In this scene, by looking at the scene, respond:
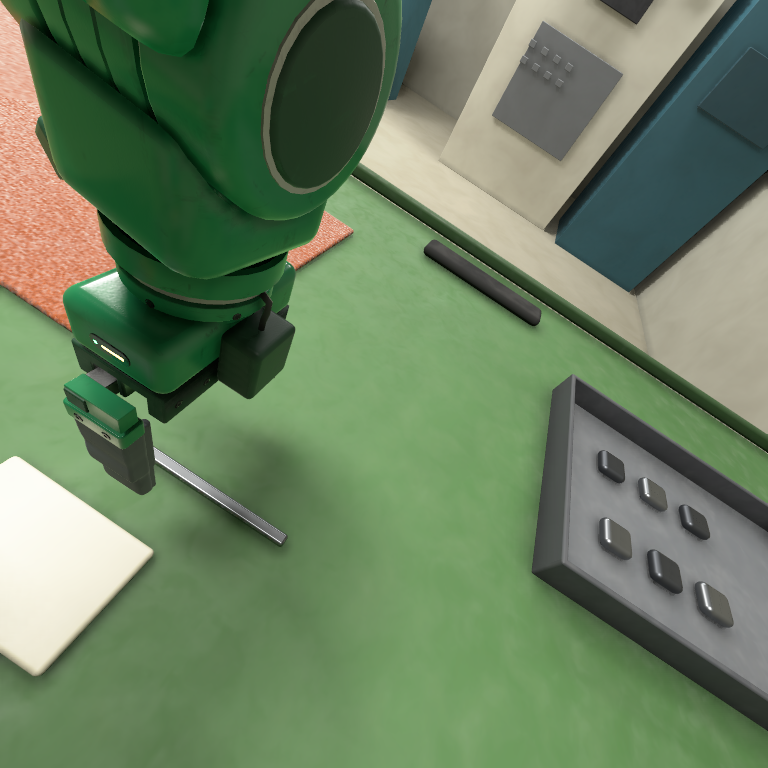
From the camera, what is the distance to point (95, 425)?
6.35 inches

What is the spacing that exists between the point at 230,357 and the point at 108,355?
46 mm

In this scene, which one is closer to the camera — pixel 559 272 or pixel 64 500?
pixel 64 500

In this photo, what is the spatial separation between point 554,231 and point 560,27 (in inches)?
71.48

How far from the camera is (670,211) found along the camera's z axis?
3.528 meters

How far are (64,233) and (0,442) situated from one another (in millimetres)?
278

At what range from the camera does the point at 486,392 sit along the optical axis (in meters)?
0.599

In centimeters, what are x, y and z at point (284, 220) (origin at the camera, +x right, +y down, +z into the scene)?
(-3.6, -5.9, 13.2)

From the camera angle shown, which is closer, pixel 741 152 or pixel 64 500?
pixel 64 500

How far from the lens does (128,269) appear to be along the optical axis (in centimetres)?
13.1

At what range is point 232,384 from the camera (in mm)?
185

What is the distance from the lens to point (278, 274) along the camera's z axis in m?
0.157

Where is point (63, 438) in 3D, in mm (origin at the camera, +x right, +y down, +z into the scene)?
(-284, 48, 322)

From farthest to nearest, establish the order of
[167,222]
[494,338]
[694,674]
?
1. [494,338]
2. [694,674]
3. [167,222]

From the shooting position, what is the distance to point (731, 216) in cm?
337.0

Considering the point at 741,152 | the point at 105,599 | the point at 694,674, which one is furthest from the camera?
the point at 741,152

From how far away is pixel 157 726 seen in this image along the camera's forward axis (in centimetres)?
24.4

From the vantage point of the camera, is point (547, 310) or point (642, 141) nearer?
point (547, 310)

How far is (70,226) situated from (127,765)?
53.9cm

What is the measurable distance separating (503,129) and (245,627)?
470.3 cm

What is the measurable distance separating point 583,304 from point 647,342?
70.0 centimetres

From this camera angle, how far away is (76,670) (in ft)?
0.803

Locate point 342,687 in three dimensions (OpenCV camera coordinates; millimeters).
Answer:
(-34, 247, 296)
